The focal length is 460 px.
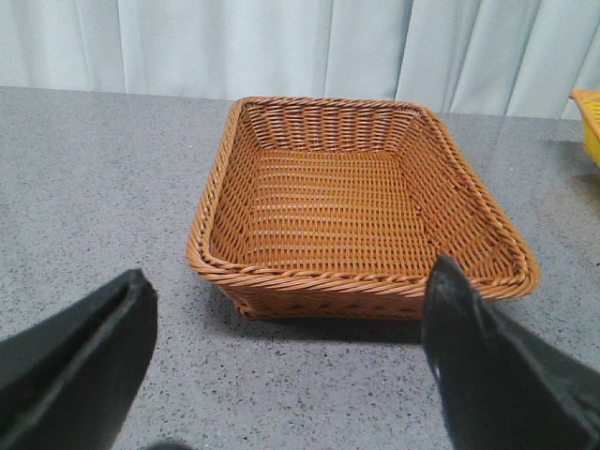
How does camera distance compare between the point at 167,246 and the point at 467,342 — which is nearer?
the point at 467,342

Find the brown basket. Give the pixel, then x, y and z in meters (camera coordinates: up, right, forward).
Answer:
[356, 281], at (-0.049, 0.035, 0.290)

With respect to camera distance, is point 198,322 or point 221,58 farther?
point 221,58

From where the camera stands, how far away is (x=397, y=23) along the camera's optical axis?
0.686m

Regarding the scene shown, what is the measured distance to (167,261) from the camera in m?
0.397

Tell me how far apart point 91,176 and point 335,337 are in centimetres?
33.5

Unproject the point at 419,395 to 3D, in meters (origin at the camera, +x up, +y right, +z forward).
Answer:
(-0.124, 0.077, 0.300)

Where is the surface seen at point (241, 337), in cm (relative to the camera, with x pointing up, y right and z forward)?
(-9.6, -4.3, 33.2)

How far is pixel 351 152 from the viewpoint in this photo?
0.576m

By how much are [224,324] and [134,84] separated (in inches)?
20.53

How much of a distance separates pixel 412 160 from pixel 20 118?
52.3 cm

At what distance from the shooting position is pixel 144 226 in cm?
43.8

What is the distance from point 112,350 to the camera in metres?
0.085

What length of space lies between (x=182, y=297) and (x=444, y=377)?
293 millimetres

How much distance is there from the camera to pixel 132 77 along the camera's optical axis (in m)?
0.724

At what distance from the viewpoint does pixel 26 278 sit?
36.9 cm

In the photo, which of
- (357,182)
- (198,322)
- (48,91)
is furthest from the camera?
(48,91)

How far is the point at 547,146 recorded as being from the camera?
0.662 meters
